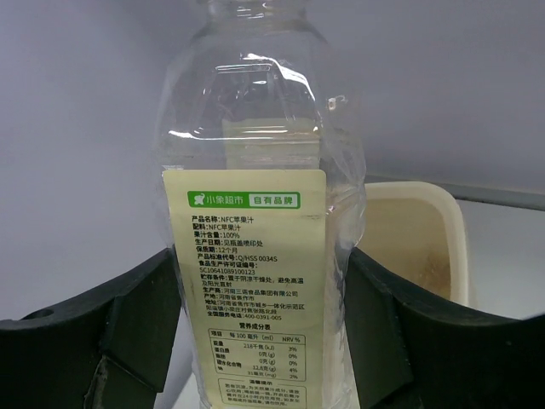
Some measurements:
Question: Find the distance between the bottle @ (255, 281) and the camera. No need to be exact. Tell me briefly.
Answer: The depth is 5 inches.

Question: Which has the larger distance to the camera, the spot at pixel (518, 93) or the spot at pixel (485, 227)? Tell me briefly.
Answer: The spot at pixel (485, 227) is the more distant one.

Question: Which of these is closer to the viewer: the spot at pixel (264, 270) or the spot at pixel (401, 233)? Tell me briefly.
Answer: It looks like the spot at pixel (264, 270) is nearer.

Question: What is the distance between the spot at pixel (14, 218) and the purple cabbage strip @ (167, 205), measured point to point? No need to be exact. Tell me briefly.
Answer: I can't tell, because I don't see any purple cabbage strip.

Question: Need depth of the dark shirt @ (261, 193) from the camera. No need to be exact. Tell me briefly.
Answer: I don't see a dark shirt.

